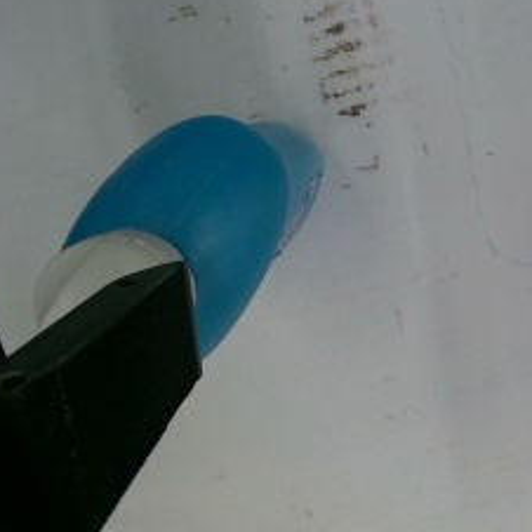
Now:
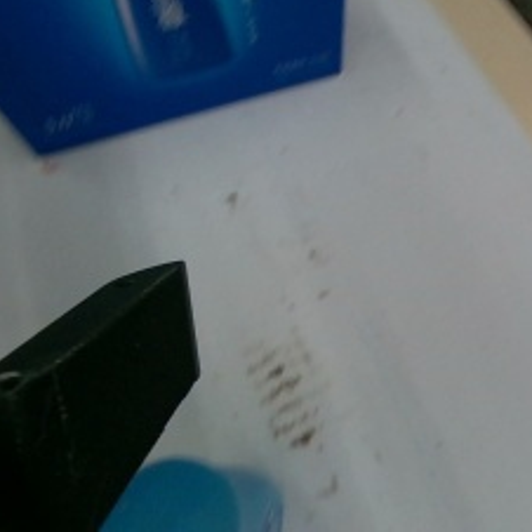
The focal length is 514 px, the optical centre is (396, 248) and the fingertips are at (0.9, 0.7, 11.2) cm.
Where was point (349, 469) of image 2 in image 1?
[394, 153]
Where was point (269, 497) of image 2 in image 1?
[311, 164]
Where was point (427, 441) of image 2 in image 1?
[478, 147]
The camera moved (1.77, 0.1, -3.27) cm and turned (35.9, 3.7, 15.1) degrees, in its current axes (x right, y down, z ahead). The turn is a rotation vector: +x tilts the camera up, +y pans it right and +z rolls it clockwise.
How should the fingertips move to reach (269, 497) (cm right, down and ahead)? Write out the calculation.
Same point in image 1: (311, 164)
Lens distortion: too large to triangulate
Depth by eye ~ 29.2 cm
Right of the camera ~ -7.3 cm
Down from the camera ~ 14.3 cm
Offset = (right, down, depth) - fingertips = (-7.3, 14.3, 29.2) - (0.9, 0.7, 11.2) = (-8.2, 13.6, 18.0) cm
Between the fingers? no
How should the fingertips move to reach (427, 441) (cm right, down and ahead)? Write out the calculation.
Same point in image 1: (478, 147)
Lens distortion: small
Corrected for the turn = (478, 147) rotated by (-35.9, -3.7, -15.1) degrees = (462, 465)
Parallax in x = 462 - 427 = 35 px
Pixels from centre = 462 - 396 = 66 px
Depth = (focal length * move right - pixels from centre * move ahead) / parallax = (514 * 1.77 - 66 * (-3.27)) / 35 = (909.78 - (-215.82)) / 35 = 1125.6 / 35 = 32.2 cm
Right of the camera = (x - centre x) * depth / focal length = (427 - 396) * 32.2 / 514 = 1.9 cm
Down from the camera = (y - centre y) * depth / focal length = (441 - 248) * 32.2 / 514 = 12.1 cm
Offset = (right, down, depth) - fingertips = (1.9, 12.1, 32.2) - (0.9, 0.7, 11.2) = (1.0, 11.4, 21.0) cm
Between the fingers? no
